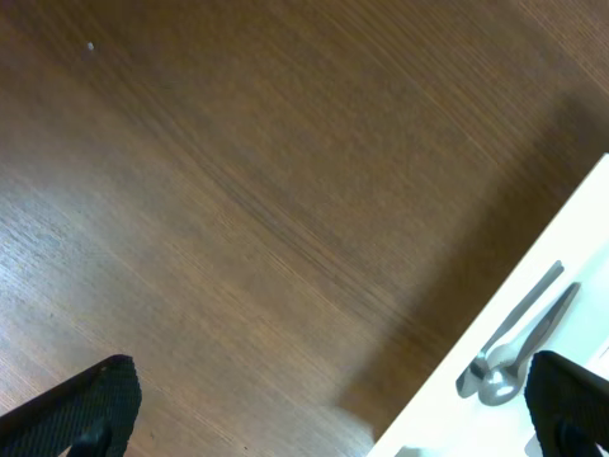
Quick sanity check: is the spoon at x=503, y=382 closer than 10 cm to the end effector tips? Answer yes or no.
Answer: No.
